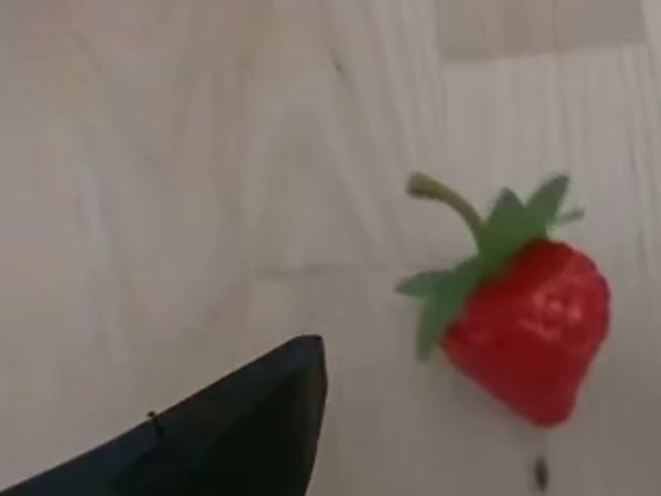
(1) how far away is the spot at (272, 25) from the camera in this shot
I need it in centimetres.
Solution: 16.0 cm.
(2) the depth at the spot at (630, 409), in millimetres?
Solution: 127 mm.
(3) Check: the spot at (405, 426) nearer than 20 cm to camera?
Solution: Yes.
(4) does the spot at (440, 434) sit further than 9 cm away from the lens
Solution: Yes.
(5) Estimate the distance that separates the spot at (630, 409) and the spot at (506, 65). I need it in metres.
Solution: 0.080 m.
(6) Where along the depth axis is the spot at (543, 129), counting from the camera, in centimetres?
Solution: 14.3 cm.
